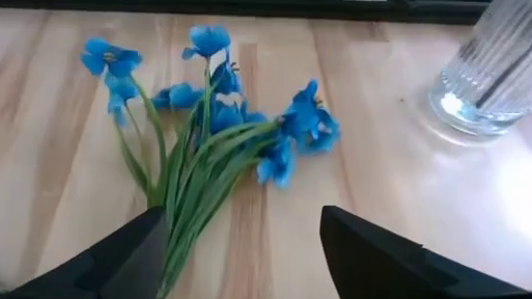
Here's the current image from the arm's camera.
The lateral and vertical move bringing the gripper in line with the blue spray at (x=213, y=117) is 1.6 centimetres left and 0.5 centimetres up.
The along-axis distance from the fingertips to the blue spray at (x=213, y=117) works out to 13.2 centimetres.
